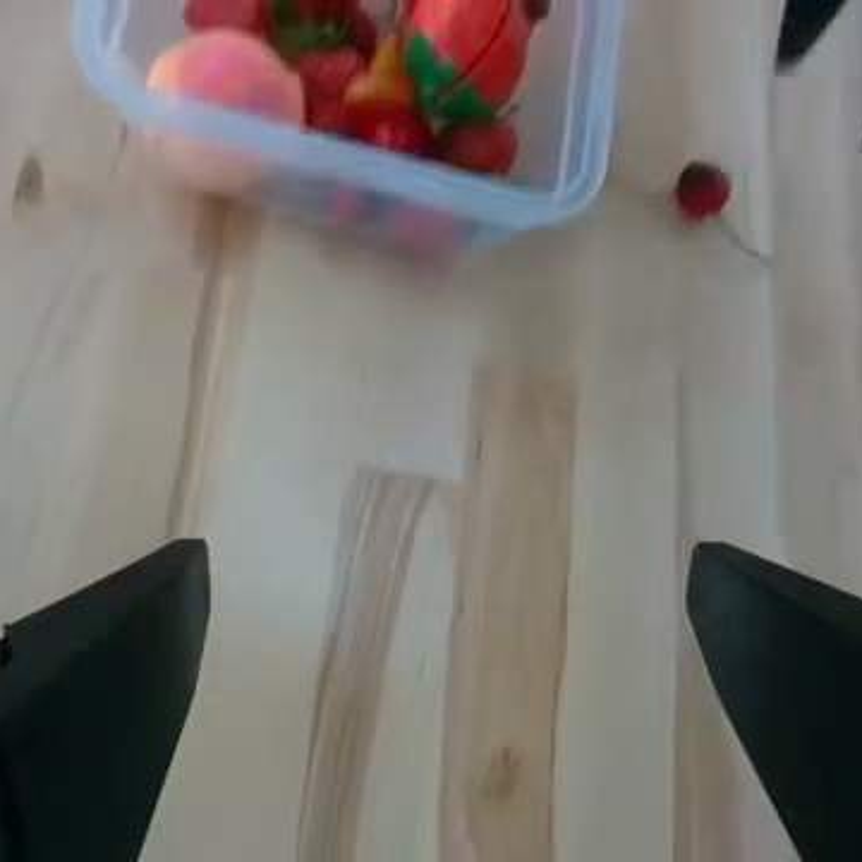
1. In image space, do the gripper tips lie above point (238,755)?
yes
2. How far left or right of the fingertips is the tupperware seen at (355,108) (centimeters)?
2.0 left
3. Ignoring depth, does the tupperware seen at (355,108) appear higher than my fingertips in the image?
yes
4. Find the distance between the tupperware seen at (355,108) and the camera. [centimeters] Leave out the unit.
27.4
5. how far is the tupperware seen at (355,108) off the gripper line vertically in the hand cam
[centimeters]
7.2 up
